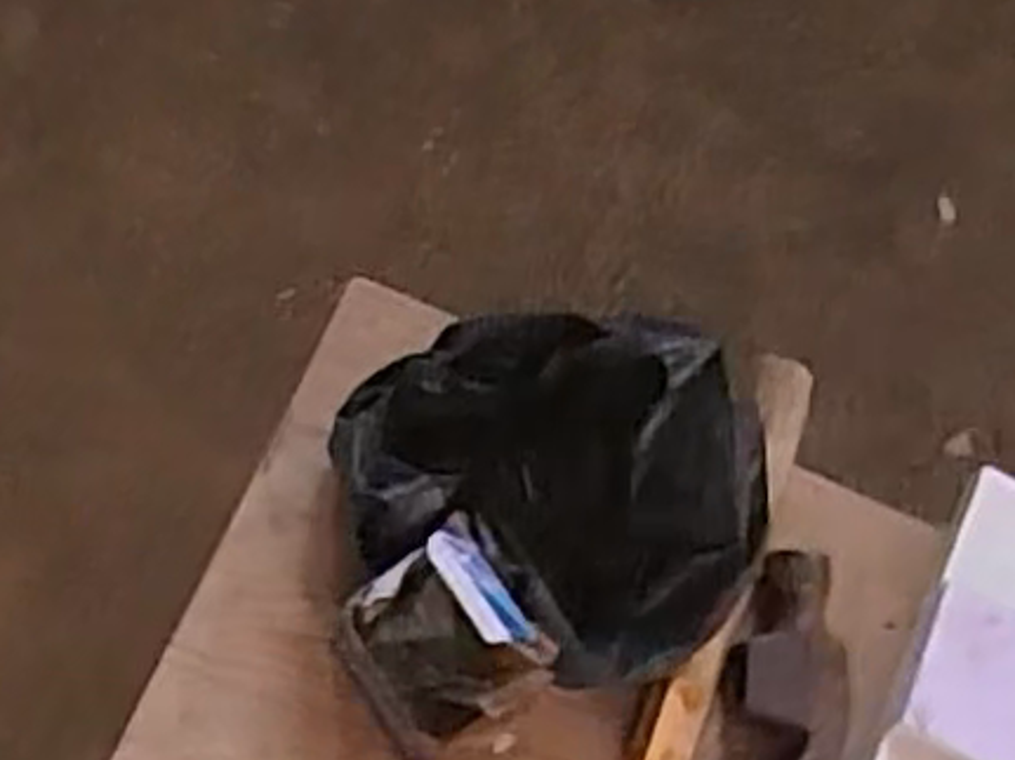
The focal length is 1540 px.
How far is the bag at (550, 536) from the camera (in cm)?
66.5
